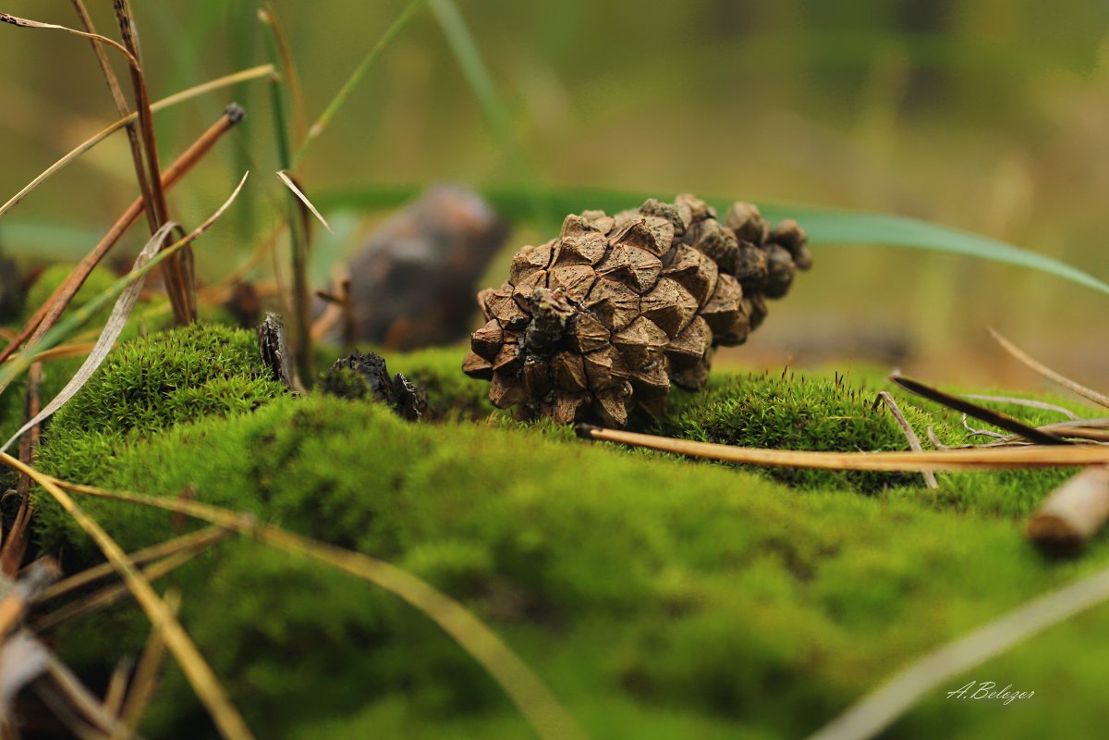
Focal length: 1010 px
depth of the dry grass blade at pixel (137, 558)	86 millimetres
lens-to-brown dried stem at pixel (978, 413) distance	103 millimetres
